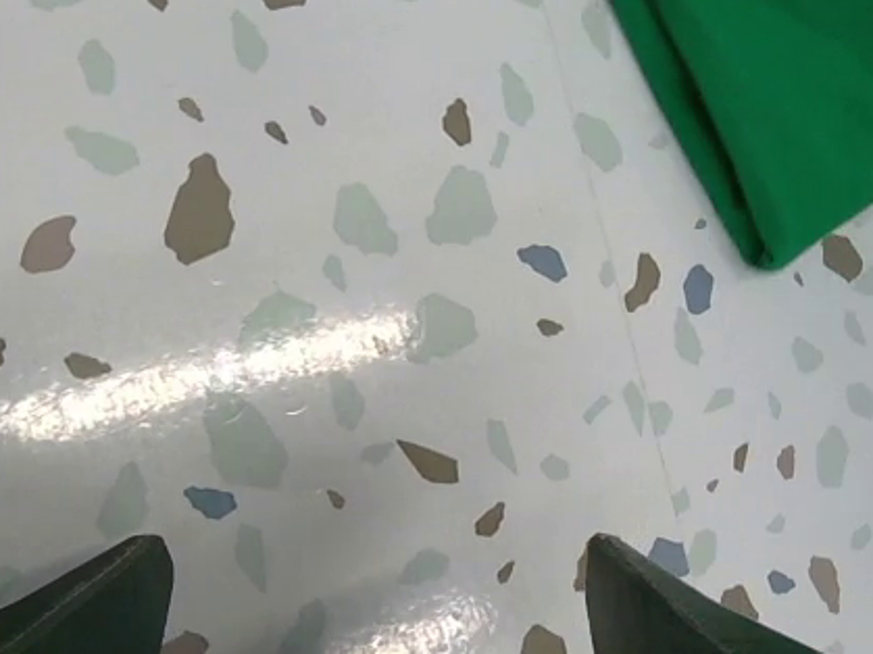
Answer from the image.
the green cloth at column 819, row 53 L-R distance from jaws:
0.140 m to the right
